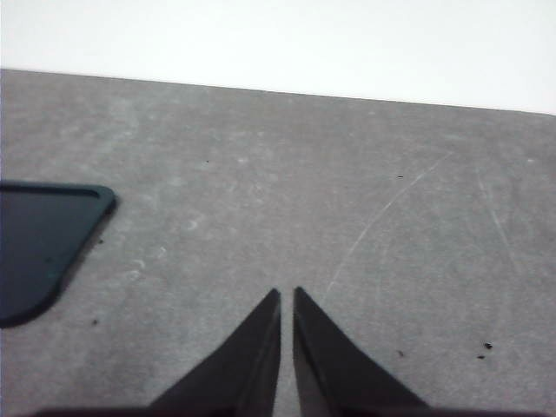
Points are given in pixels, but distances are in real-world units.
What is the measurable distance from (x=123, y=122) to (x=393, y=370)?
45.6 centimetres

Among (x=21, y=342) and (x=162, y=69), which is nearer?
(x=21, y=342)

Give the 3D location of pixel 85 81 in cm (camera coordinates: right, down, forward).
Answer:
(-33.7, -21.4, 66.5)

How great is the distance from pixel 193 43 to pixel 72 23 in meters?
0.20

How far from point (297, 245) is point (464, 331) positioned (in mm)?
141

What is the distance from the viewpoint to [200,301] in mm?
274

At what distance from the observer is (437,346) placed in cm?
26.1

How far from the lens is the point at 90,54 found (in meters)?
0.68

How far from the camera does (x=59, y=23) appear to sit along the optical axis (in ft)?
2.13

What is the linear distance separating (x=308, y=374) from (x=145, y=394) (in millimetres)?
161

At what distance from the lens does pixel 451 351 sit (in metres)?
0.26

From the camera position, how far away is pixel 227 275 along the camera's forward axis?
29.9 cm

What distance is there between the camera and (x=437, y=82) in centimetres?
69.4

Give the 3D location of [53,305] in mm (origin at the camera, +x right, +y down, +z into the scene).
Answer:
(-153, 65, 260)

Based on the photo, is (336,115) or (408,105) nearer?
(336,115)

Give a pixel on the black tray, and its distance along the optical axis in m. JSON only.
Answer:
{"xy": [43, 243], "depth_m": 0.304}

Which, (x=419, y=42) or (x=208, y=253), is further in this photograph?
(x=419, y=42)

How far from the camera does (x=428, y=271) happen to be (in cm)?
32.4
